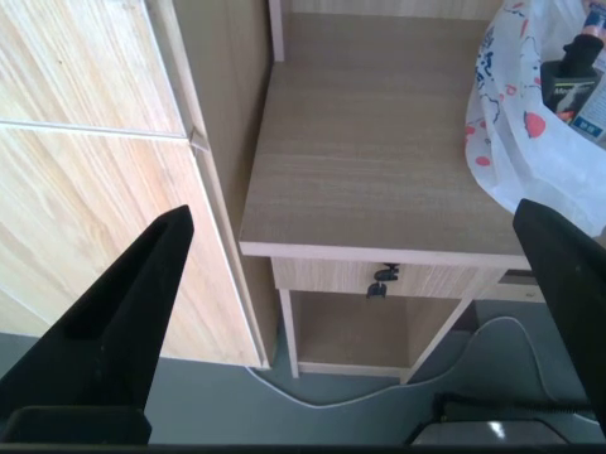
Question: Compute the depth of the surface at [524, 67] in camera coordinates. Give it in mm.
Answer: 444 mm.

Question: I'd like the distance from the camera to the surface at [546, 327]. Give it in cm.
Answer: Approximately 111.1 cm.

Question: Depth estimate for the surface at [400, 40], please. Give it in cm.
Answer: The surface at [400, 40] sits about 66.6 cm away.

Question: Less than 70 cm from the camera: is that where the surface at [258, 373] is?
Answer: nope

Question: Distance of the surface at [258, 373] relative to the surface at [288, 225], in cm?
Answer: Roughly 70.2 cm.

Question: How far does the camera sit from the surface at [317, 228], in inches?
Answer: The depth is 18.0 in.

